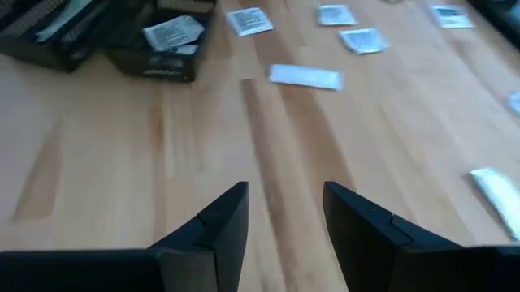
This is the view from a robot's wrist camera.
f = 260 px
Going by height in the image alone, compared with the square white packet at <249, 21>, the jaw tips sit lower.
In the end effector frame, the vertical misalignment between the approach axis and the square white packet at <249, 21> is 9.0 cm up.
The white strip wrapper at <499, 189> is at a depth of 25.7 cm.
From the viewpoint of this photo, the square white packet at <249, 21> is 37.3 cm away.
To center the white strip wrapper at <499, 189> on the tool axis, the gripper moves 22.0 cm to the right and 7.5 cm down.
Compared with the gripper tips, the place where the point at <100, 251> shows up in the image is lower.
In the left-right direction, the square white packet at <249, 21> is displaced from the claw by 3.3 cm to the left.
